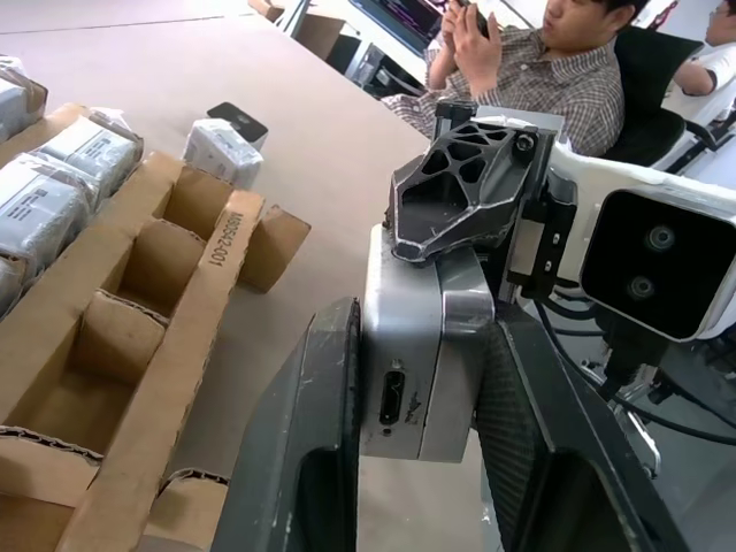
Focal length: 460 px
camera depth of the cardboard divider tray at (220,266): 8 inches.
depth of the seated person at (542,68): 37 inches.
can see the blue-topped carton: No.
